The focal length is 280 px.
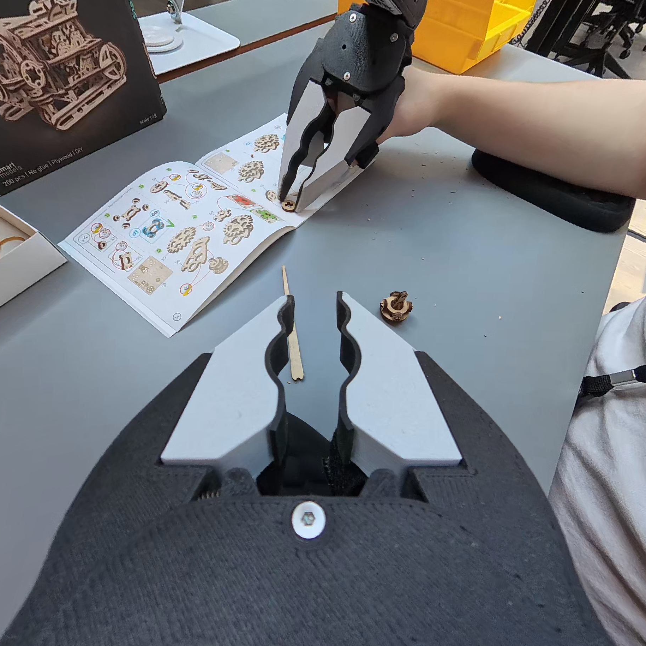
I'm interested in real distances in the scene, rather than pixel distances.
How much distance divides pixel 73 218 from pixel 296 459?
0.288 metres

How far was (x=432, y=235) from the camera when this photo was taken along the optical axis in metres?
0.295

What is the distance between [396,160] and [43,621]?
415mm

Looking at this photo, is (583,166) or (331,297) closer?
(331,297)

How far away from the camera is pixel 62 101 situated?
254mm

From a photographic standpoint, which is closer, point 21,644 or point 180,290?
point 21,644

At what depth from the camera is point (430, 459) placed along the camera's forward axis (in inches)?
2.52

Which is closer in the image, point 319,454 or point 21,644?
point 21,644

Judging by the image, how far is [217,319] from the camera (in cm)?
22.2

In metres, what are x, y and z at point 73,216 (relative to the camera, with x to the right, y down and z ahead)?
(-0.228, -0.097, 0.253)

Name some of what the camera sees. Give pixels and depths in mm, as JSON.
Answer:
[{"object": "thin wooden stick", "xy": [295, 357], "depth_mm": 212}, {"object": "yellow bin", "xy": [473, 19], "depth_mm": 421}, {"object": "booklet", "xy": [162, 239], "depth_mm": 239}, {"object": "white tray", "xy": [191, 41], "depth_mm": 434}, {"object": "black kit box", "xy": [52, 75], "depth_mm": 239}]

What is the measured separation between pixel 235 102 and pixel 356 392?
0.446 m

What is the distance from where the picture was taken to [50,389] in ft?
0.603

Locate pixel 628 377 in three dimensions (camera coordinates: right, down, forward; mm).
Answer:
(225, 40, 216)

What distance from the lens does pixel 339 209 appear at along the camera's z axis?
297mm

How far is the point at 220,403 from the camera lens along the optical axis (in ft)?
0.250

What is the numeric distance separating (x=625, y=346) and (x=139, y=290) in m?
0.398

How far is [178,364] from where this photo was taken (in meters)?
0.202
